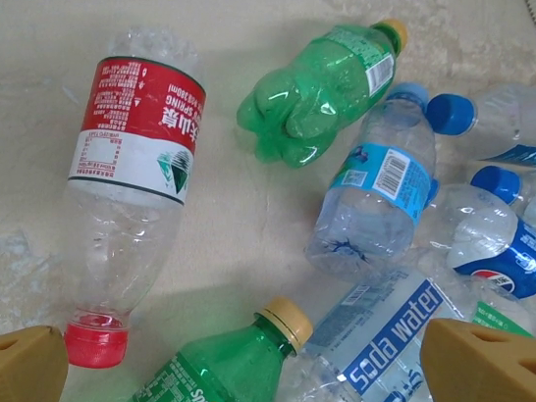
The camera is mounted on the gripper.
The approach depth from the fingertips to the red label at 133,152 is about 0.103 m.
The tool-frame vertical offset from the gripper line to the green Sprite bottle at 211,387 comes out to 0.087 m down.
Measured from the camera, the green Sprite bottle at 211,387 is 0.179 m away.
To bring the tool in line with the red label at 133,152, nudge it left.
To center on the green Sprite bottle at 211,387, the arm must translate left.
Measured in the wrist cam image, the red label at 133,152's vertical distance from the end effector's aim line is 0.012 m up.
